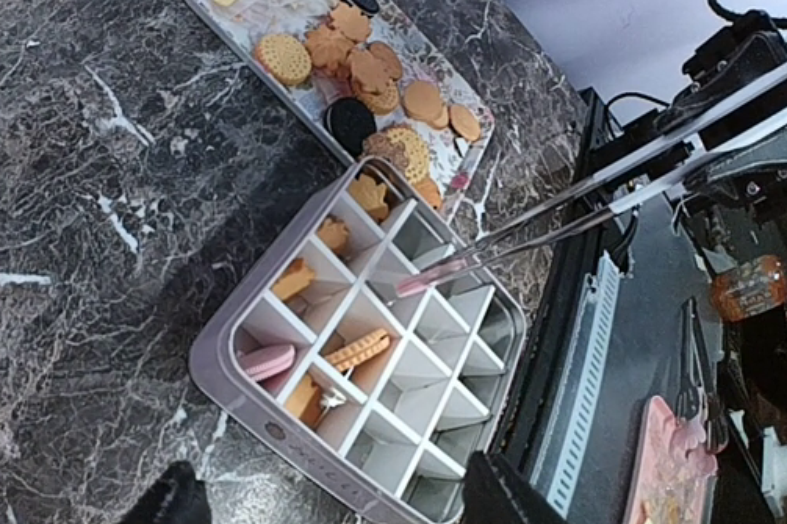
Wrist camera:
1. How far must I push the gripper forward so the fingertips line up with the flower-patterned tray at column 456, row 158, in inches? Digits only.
16.3
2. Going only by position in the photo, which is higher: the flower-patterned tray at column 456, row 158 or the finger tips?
the flower-patterned tray at column 456, row 158
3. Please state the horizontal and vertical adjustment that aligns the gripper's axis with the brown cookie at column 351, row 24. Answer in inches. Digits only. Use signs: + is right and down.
0.7, -1.6
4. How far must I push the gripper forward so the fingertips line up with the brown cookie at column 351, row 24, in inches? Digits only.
16.9
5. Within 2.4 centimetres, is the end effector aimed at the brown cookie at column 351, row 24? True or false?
false
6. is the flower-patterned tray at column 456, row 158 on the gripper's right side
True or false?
true
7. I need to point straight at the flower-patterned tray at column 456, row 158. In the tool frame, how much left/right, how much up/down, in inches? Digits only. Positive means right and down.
4.7, 3.2
